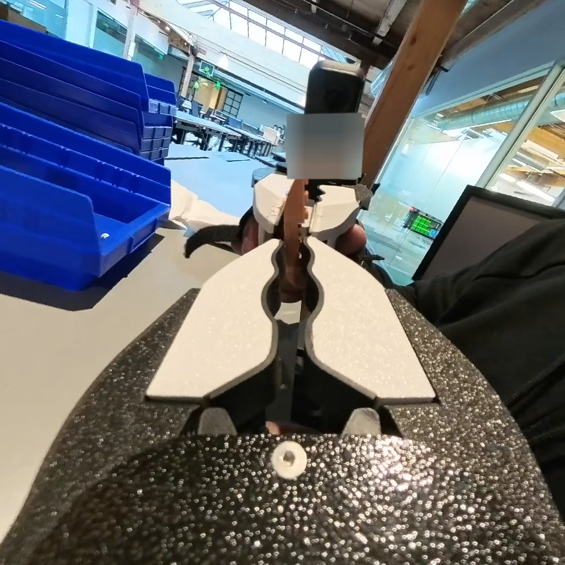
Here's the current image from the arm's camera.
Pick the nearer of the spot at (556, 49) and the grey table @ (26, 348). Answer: the grey table @ (26, 348)
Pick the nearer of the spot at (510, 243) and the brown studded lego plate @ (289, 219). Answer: the brown studded lego plate @ (289, 219)
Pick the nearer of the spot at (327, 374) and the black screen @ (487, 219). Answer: the spot at (327, 374)
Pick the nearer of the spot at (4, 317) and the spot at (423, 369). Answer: the spot at (423, 369)
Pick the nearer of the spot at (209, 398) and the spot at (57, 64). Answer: the spot at (209, 398)
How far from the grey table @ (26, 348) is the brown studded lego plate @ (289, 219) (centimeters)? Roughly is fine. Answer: about 22 centimetres
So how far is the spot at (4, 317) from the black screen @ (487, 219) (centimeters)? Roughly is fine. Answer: about 91 centimetres
